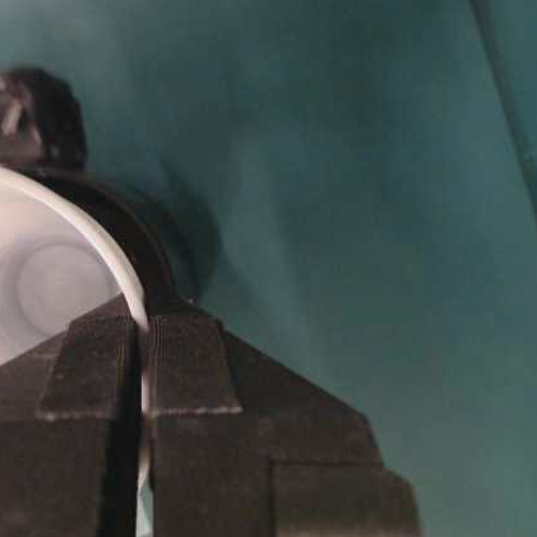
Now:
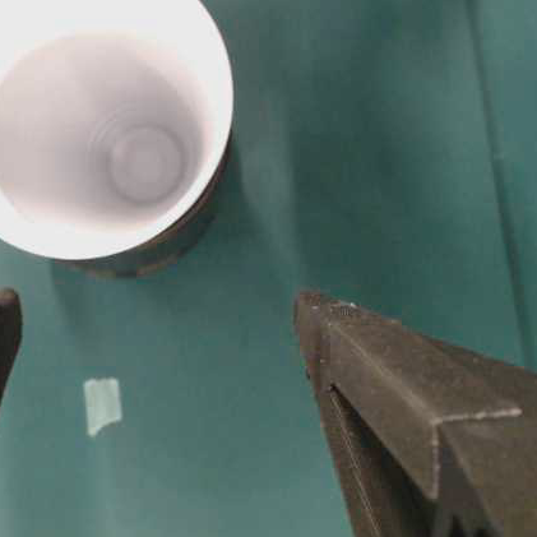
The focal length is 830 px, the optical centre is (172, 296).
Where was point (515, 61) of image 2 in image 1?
[535, 31]
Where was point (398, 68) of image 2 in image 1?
[385, 75]
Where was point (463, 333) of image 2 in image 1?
[511, 381]
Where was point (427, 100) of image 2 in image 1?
[428, 108]
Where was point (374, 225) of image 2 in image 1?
[386, 275]
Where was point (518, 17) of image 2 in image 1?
out of view
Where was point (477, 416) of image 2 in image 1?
on the gripper
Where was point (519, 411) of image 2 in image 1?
on the gripper
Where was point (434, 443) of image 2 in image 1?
on the gripper
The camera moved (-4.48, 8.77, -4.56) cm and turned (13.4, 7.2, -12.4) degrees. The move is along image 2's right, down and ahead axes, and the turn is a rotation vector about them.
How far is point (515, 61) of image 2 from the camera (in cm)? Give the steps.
Match in image 1: (535, 31)
Lens distortion: small
Corrected for the turn = (535, 31) rotated by (-13.4, -7.2, 12.4) degrees = (431, 305)
Parallax in y = 305 − 61 = 244 px
Pixels from centre = 305 − 296 = 9 px
Depth = (focal length × move down − pixels from centre × move ahead) / parallax = (830 × 8.77 − 9 × (-4.56)) / 244 = (7279.1 − (-41.04)) / 244 = 7320.14 / 244 = 30.0 cm
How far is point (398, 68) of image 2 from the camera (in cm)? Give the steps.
Match in image 1: (385, 75)
Lens distortion: small
Corrected for the turn = (385, 75) rotated by (-13.4, -7.2, 12.4) degrees = (292, 313)
Parallax in y = 313 − 68 = 245 px
Pixels from centre = 313 − 296 = 17 px
Depth = (focal length × move down − pixels from centre × move ahead) / parallax = (830 × 8.77 − 17 × (-4.56)) / 245 = (7279.1 − (-77.52)) / 245 = 7356.62 / 245 = 30.0 cm
